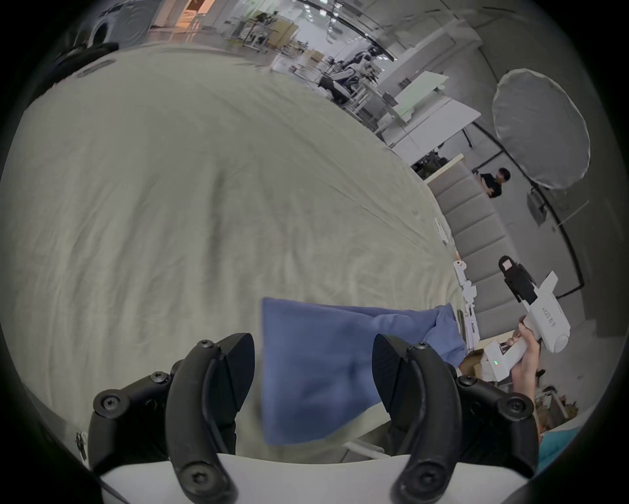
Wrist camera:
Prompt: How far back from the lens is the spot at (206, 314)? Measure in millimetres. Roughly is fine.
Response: 128

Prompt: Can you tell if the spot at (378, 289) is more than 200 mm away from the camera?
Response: Yes

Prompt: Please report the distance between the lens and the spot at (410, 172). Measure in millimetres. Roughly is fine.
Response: 970

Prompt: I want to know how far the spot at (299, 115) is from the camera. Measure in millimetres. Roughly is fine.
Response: 401

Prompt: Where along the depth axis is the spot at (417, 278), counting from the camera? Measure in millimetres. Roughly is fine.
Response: 391

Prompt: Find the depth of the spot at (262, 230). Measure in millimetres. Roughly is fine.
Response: 194

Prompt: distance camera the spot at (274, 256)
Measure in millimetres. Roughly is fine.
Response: 190

